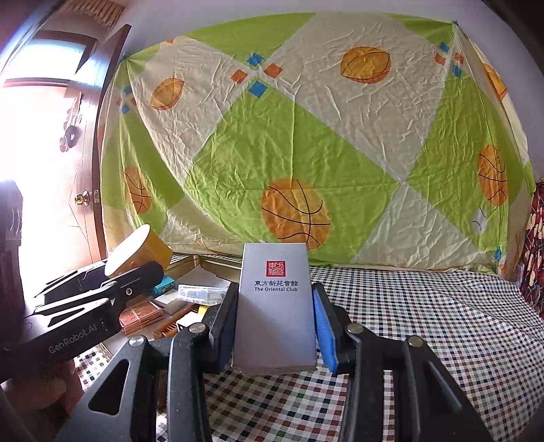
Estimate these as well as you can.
What's the depth of the spot at pixel column 282, row 358 in this frame? [mm] Tell me briefly.
Answer: Estimated at 86 millimeters.
Kindly provide the distance between the spot at pixel column 364, row 106 and the spot at pixel column 282, row 358. [mm] Tell me briefly.
Answer: 482 millimeters
How much is the distance from the spot at pixel column 400, row 162 to the spot at pixel column 403, row 299? [mm] Tell me briefly.
Answer: Roughly 284 millimeters.
How far does the camera sit from the spot at pixel column 403, row 299? [mm] Tell me briefly.
Answer: Roughly 319 millimeters from the viewpoint.
Estimate the true distance between the spot at pixel column 115, row 250 and the spot at pixel column 221, row 100. [mm] Tell me briefly.
Answer: I get 457 millimeters.
is the spot at pixel column 364, row 106 further away than 200 millimeters from cam
Answer: Yep
